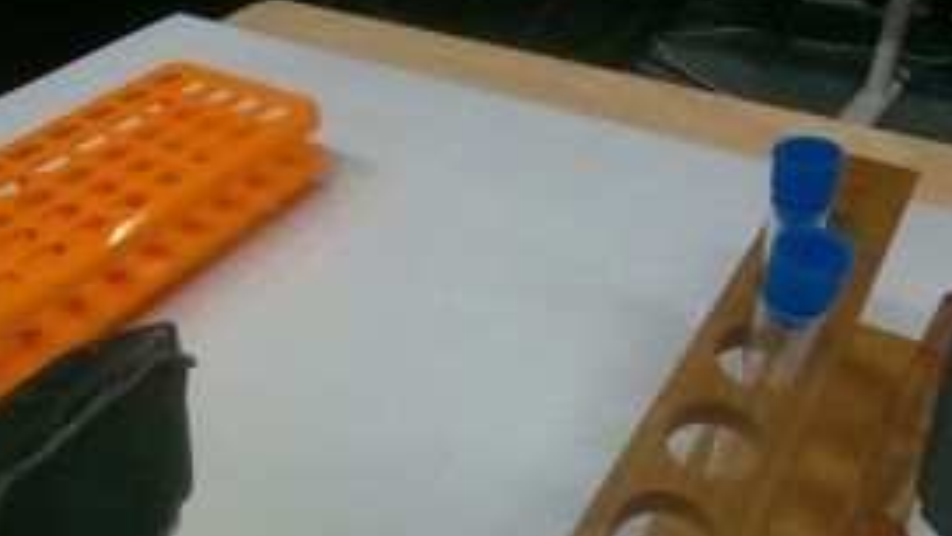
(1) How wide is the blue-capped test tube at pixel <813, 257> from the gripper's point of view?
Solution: ~1.3 cm
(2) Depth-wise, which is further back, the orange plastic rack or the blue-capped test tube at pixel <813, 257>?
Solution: the orange plastic rack
